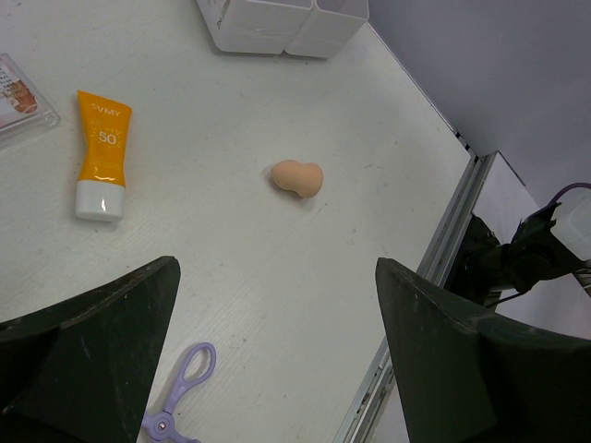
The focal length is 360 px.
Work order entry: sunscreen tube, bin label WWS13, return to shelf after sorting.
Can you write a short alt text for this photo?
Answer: A robot gripper hovers open over a pale table with an orange-and-white tube, a tan lumpy object and a purple-handled tool.
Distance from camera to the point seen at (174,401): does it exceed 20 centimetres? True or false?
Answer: true
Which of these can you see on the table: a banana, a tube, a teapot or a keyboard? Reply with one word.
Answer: Tube
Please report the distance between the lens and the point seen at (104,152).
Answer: 29.3 centimetres
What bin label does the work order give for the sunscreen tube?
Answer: The work order gives the bin label as WWS13.
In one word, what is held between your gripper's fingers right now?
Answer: Nothing
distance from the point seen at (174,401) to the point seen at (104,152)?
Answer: 20.4 centimetres
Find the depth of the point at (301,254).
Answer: 39.3 centimetres
